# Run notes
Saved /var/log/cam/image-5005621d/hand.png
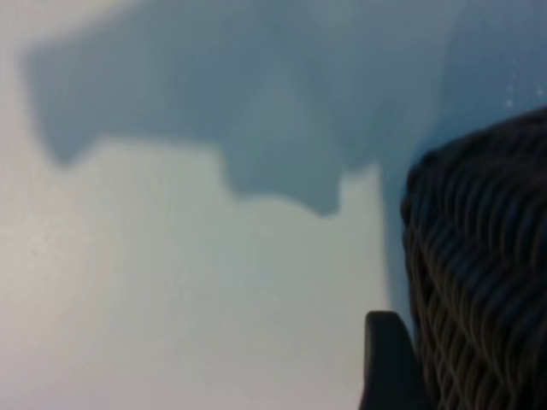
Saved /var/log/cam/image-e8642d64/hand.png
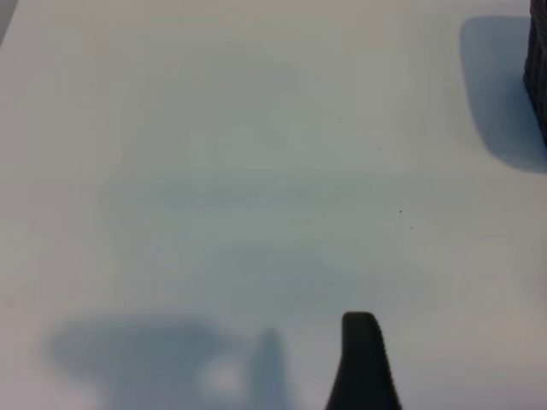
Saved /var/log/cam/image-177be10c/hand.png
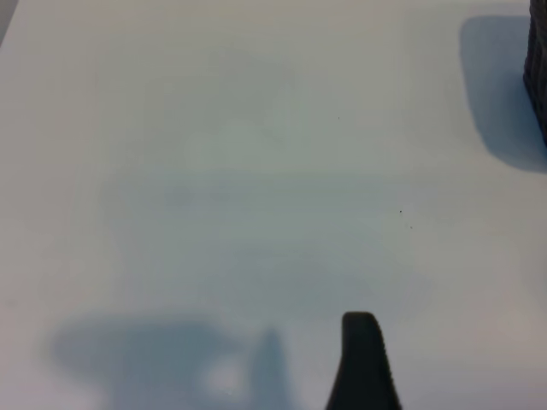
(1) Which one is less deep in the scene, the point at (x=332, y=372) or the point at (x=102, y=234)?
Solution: The point at (x=332, y=372).
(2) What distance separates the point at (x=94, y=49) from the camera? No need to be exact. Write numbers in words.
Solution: Thirty-seven centimetres.
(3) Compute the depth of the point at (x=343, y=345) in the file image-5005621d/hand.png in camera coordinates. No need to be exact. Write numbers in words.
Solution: Seventeen centimetres.
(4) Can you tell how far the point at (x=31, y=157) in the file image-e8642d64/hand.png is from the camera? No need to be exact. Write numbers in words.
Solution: Thirty-two centimetres.
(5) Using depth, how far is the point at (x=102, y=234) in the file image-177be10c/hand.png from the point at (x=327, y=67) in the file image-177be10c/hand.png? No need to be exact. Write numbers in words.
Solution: Twenty-two centimetres.
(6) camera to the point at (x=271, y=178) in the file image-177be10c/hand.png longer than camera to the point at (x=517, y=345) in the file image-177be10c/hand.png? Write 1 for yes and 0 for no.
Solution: 1
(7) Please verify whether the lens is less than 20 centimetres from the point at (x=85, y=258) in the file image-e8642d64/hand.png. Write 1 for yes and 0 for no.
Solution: 0
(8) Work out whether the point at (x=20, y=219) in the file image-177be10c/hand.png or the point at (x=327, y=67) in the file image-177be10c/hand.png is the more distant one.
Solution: The point at (x=327, y=67) in the file image-177be10c/hand.png.
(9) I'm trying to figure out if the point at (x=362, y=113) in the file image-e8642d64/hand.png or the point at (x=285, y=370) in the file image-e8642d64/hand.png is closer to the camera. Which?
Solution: The point at (x=285, y=370) in the file image-e8642d64/hand.png.
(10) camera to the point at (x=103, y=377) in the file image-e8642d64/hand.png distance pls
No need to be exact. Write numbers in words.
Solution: Twenty-four centimetres.
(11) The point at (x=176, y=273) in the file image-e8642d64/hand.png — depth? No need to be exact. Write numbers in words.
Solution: Twenty-seven centimetres.
